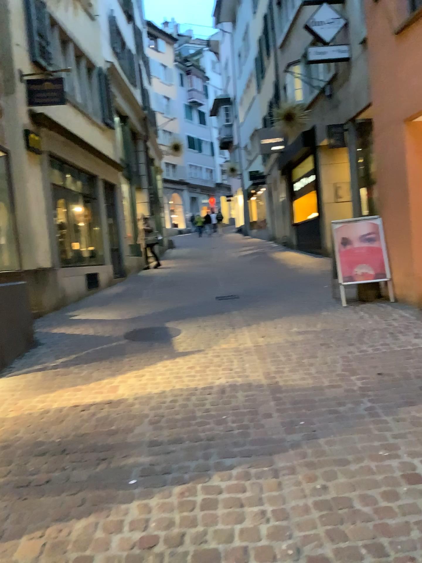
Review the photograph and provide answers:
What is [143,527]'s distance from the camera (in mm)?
2061

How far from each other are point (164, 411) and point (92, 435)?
536mm

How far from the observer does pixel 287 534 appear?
1956 millimetres

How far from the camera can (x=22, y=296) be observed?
4.88 meters

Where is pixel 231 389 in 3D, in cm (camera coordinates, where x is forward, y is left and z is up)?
(364, -16, -89)

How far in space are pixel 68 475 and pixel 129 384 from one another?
135 centimetres

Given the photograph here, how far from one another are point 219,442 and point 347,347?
6.72ft

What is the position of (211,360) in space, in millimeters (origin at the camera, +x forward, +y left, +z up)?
(4414, -9, -807)

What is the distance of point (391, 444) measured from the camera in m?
2.60

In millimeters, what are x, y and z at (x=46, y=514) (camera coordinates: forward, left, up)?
(2207, 775, -1132)

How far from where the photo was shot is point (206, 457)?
8.64 feet

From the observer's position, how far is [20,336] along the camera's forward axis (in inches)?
190

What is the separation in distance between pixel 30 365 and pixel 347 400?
2974mm

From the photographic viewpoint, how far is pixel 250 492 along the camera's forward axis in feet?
7.43

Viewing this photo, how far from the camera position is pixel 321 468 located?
243 centimetres

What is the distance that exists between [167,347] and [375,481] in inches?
117

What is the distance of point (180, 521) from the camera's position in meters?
2.09
